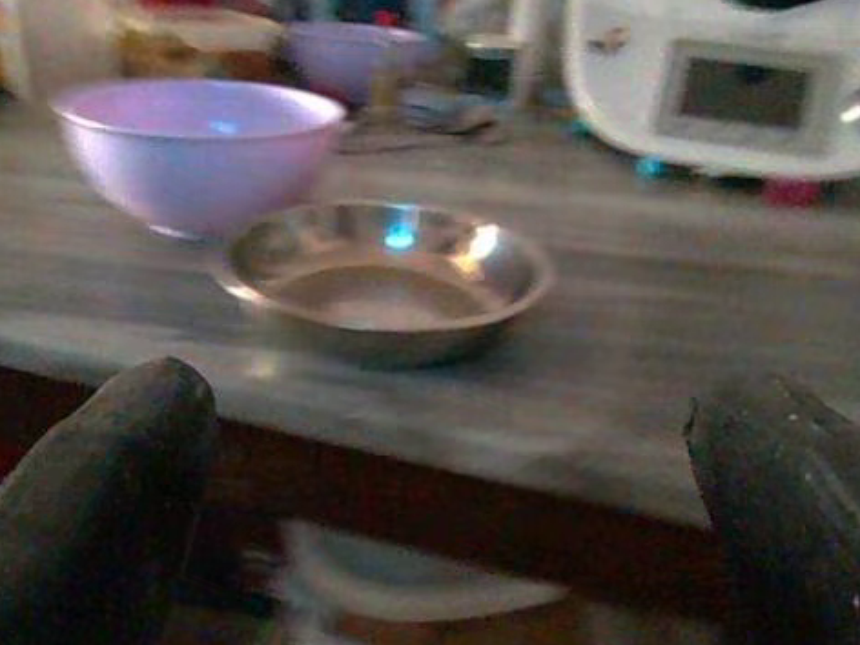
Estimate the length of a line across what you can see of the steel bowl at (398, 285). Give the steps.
Real span ≈ 12.8 cm
Edges: (217, 276), (543, 293)
Span in the image = sqrt((543 - 217)^2 + (293 - 276)^2) = 326 px
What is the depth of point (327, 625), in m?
0.721
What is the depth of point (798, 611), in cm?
7.3
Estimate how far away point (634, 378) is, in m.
0.300
